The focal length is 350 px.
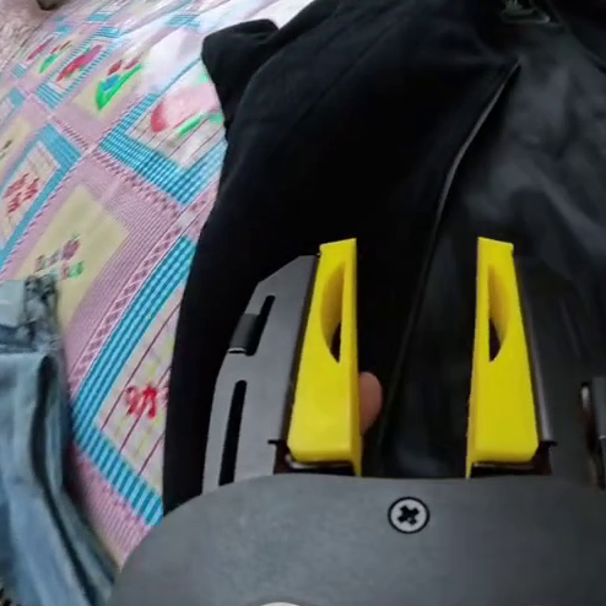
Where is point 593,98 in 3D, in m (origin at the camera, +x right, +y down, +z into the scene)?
(0.267, -0.196, 0.207)

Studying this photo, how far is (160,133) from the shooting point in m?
0.387

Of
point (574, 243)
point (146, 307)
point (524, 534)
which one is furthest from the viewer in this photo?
point (146, 307)

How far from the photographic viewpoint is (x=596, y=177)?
19.2 centimetres

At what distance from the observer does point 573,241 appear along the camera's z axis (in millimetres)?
185

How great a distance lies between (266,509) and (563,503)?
50 millimetres

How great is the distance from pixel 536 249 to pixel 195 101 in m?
0.418

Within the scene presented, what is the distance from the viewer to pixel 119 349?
0.310 metres

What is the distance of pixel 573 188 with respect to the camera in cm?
19.6

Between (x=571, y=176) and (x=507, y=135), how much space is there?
0.212 feet

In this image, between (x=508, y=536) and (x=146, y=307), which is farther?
(x=146, y=307)

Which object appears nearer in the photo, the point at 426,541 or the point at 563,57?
the point at 426,541

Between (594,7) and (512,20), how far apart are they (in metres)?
0.130

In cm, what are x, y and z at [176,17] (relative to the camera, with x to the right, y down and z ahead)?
(-29.5, -51.5, 52.1)

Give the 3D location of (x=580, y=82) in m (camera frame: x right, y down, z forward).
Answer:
(0.263, -0.220, 0.216)

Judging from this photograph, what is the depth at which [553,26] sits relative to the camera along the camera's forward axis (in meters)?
0.255

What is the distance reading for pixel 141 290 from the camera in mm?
320

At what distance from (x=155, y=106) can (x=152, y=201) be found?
172 mm

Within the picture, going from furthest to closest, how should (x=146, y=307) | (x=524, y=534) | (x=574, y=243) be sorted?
(x=146, y=307)
(x=574, y=243)
(x=524, y=534)

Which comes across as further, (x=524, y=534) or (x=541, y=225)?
(x=541, y=225)

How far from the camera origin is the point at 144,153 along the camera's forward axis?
38.3 cm

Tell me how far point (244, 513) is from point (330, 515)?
0.015 meters

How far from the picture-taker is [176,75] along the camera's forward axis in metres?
0.429
